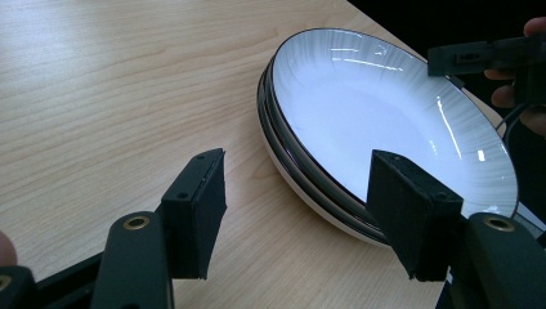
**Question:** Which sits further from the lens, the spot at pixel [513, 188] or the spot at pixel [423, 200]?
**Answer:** Of the spot at pixel [423, 200] and the spot at pixel [513, 188], the one sitting further away is the spot at pixel [513, 188].

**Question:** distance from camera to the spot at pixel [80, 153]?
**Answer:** The estimated depth of the spot at pixel [80, 153] from the camera is 15 centimeters.

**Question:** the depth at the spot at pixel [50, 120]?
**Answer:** The spot at pixel [50, 120] appears at a camera distance of 15 centimeters.

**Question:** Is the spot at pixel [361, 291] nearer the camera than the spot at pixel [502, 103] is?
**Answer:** Yes.

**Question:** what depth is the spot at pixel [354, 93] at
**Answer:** The estimated depth of the spot at pixel [354, 93] from the camera is 23 centimeters.

